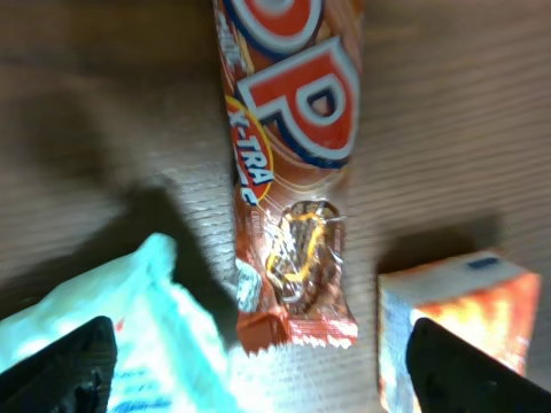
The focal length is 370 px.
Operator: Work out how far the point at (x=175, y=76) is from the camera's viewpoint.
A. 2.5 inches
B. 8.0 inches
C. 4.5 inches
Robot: C. 4.5 inches
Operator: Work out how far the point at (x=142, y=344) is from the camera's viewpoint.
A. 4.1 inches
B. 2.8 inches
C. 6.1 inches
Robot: A. 4.1 inches
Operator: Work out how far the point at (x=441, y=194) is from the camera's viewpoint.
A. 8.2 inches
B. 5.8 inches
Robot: B. 5.8 inches
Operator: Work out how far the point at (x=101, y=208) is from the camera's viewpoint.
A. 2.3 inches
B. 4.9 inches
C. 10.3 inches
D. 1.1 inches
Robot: B. 4.9 inches
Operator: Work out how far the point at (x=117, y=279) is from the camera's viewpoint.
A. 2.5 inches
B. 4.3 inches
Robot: B. 4.3 inches
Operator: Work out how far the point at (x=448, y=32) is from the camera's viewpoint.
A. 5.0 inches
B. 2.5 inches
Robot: A. 5.0 inches
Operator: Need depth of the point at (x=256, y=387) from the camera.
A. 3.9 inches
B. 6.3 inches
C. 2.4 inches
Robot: B. 6.3 inches
